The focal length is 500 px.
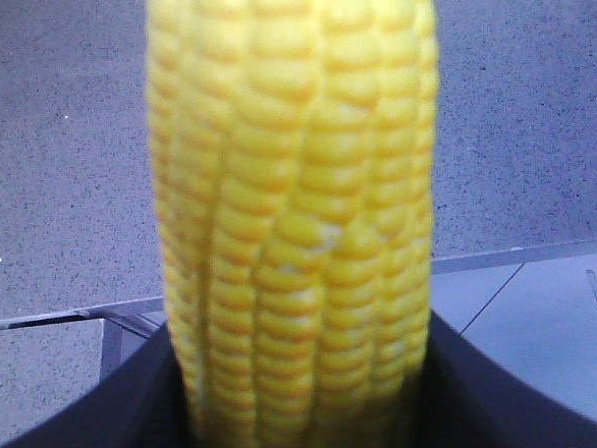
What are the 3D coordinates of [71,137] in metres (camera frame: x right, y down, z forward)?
(-0.242, -0.092, 0.539)

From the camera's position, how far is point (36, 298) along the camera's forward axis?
1.540ft

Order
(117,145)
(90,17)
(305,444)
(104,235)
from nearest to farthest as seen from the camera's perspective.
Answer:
(305,444) < (104,235) < (117,145) < (90,17)

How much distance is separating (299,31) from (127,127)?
0.509 meters

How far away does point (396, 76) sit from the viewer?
0.074 m

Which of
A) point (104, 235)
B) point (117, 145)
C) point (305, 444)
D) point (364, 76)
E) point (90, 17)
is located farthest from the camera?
point (90, 17)

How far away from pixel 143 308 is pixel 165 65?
1.362 feet

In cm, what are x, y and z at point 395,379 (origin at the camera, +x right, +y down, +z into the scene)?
(1.8, 2.8, 9.3)

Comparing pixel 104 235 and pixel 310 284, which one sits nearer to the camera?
pixel 310 284

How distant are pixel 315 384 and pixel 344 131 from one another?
1.76 inches

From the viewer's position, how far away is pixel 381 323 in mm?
88

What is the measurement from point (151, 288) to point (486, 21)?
435 mm

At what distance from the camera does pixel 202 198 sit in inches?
3.16

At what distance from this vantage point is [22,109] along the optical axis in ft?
1.845

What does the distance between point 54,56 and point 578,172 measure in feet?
1.874

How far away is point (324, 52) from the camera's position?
70mm

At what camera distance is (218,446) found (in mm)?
99

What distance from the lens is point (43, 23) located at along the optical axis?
0.614 metres

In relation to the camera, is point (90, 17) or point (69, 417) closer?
point (69, 417)

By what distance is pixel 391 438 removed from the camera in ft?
0.323

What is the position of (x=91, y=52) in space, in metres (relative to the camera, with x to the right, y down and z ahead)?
(-0.242, -0.201, 0.586)

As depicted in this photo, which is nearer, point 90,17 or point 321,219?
point 321,219

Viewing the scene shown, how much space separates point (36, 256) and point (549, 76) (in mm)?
526
